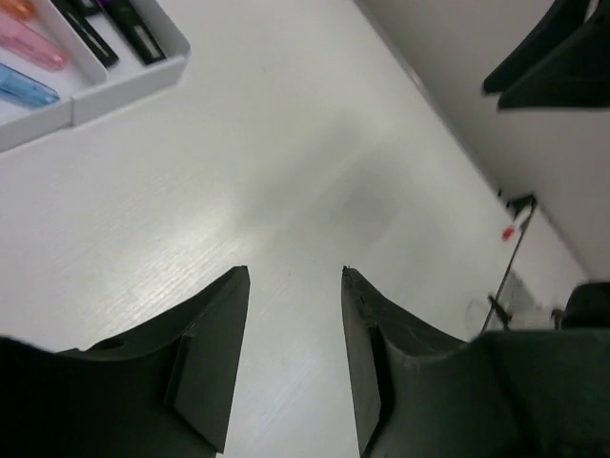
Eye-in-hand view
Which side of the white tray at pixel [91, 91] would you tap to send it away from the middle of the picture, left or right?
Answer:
right
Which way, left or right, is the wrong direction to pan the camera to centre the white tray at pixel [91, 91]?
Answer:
right
